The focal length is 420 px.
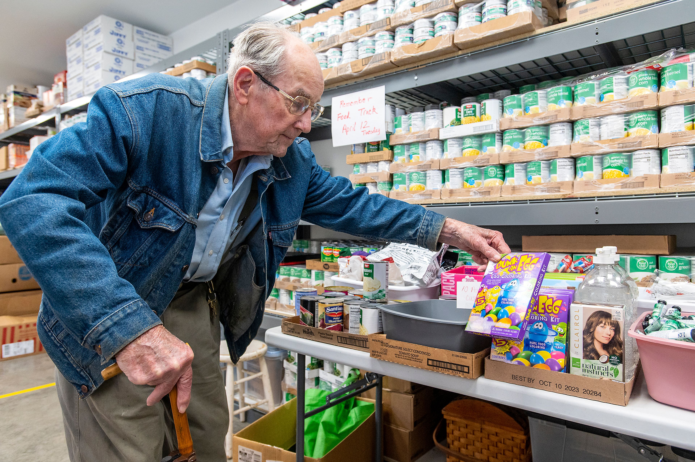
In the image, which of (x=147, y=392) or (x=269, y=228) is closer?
(x=147, y=392)

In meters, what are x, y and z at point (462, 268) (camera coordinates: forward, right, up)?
(1.30, 0.35, -0.12)

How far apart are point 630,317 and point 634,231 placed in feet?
3.80

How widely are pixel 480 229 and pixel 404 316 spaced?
44cm

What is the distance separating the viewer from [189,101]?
41.0 inches

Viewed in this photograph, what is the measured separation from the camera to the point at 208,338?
4.31ft

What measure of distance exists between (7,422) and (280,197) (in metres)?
2.64

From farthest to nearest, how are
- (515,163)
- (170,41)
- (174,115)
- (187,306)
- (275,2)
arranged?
(170,41), (275,2), (515,163), (187,306), (174,115)

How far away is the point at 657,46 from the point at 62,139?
6.31ft

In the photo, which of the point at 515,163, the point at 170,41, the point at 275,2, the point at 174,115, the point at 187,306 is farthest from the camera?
the point at 170,41

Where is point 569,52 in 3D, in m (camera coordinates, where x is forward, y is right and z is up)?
(1.54, 0.81, 0.65)

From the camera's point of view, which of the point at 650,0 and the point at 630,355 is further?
the point at 650,0

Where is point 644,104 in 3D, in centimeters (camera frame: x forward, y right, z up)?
(131, 92, 39)

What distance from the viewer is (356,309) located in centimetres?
119

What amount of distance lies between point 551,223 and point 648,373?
0.79 metres

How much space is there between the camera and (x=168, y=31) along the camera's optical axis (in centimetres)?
415

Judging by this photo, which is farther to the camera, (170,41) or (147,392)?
(170,41)

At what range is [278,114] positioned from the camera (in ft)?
3.43

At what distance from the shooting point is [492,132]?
1631mm

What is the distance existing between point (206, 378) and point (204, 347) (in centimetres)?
10

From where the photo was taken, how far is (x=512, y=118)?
5.15ft

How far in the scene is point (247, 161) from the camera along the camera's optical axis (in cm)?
120

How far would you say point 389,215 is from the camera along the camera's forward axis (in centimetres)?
133
